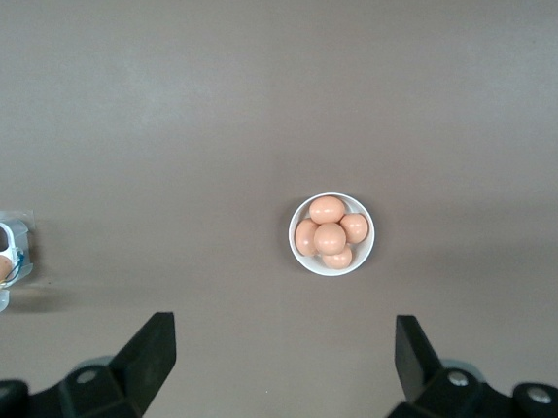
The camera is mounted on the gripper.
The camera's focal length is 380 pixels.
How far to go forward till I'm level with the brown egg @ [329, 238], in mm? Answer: Estimated 333 millimeters.
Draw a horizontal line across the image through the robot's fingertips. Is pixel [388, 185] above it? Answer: Yes.
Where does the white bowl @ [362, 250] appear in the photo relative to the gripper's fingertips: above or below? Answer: In the photo, the white bowl @ [362, 250] is above the gripper's fingertips.
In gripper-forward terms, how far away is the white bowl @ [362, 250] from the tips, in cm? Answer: About 36.1 centimeters, forward only.
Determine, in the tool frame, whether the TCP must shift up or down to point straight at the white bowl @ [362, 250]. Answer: Shift down.
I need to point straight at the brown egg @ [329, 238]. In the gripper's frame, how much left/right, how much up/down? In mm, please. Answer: You'd move 35 millimeters right and 49 millimeters down.
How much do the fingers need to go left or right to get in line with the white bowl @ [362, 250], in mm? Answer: I'd say 83 millimeters right.
